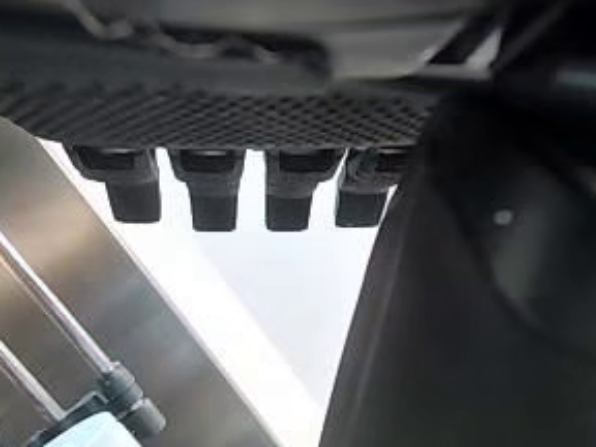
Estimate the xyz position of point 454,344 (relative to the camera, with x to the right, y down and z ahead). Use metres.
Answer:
(0.013, 0.010, 0.052)

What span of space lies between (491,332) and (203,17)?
0.034m

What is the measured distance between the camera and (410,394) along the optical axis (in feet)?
0.183

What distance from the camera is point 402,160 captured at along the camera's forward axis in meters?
0.106

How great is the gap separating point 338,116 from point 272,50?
0.074ft

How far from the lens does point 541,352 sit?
0.048 metres

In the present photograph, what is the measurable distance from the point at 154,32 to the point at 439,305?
0.033m

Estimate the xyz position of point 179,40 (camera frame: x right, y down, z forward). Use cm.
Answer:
(-1.0, -1.5, 5.4)

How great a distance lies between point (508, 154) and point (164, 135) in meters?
0.051

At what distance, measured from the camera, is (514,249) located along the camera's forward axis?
4.9cm

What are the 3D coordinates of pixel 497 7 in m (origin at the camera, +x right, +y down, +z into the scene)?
(0.015, -0.016, 0.049)

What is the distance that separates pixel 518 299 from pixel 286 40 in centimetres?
2.8

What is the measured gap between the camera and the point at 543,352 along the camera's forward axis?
4.8cm

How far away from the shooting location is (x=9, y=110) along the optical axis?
80 mm

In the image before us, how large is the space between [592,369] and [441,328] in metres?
0.012

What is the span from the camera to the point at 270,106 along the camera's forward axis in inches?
2.89

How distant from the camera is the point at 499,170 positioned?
5.0 cm

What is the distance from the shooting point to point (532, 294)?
1.90 inches
